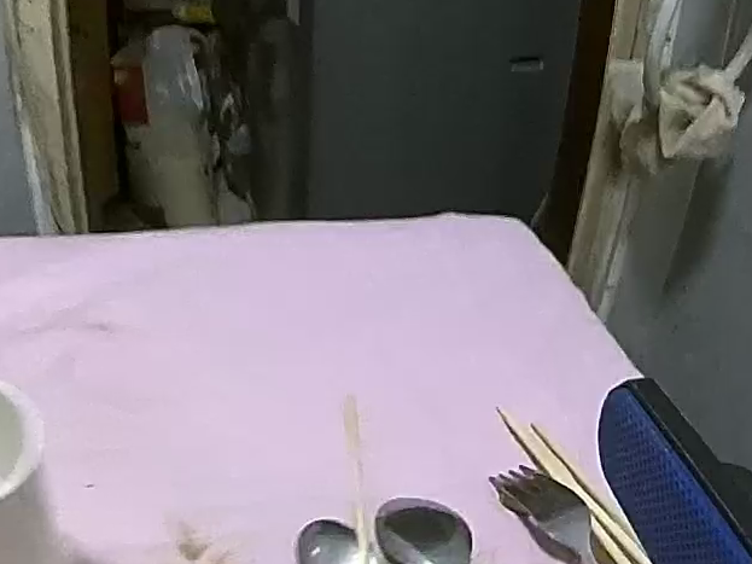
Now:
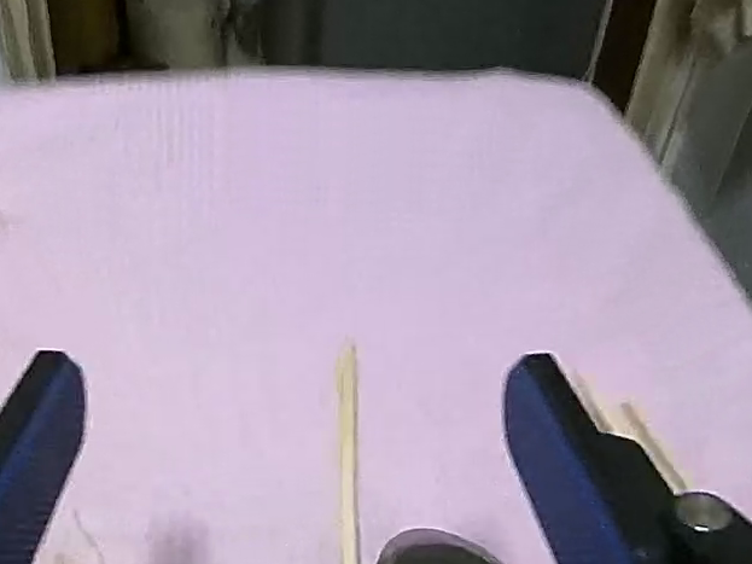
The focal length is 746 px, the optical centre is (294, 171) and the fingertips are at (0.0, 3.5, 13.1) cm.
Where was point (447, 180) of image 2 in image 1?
[414, 291]
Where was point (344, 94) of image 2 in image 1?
[341, 235]
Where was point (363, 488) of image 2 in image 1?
[365, 473]
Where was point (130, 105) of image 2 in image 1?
[193, 246]
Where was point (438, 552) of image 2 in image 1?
[416, 510]
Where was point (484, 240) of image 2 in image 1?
[441, 329]
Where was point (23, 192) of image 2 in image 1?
[126, 308]
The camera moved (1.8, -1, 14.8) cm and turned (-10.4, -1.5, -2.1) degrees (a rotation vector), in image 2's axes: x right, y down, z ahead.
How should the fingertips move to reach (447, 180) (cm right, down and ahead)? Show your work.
Same point in image 1: (414, 291)
Lens distortion: too large to triangulate
Estimated depth ≈ 31.7 cm
Right of the camera = (x − centre x) × depth / focal length = (447 − 294) × 31.7 / 746 = 6.5 cm
Down from the camera = (y − centre y) × depth / focal length = (180 − 171) × 31.7 / 746 = 0.4 cm
Offset = (right, down, depth) − fingertips = (6.5, 0.4, 31.7) − (0.0, 3.5, 13.1) = (6.5, -3.1, 18.6) cm
Would closing now pinch that exact spot? no
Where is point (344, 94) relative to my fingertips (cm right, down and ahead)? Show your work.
Same point in image 1: (341, 235)
Lens distortion: too large to triangulate
Estimated depth ≈ 36.2 cm
Right of the camera = (x − centre x) × depth / focal length = (344 − 294) × 36.2 / 746 = 2.4 cm
Down from the camera = (y − centre y) × depth / focal length = (94 − 171) × 36.2 / 746 = -3.7 cm
Offset = (right, down, depth) − fingertips = (2.4, -3.7, 36.2) − (0.0, 3.5, 13.1) = (2.4, -7.2, 23.1) cm
Would closing now pinch that exact spot? no
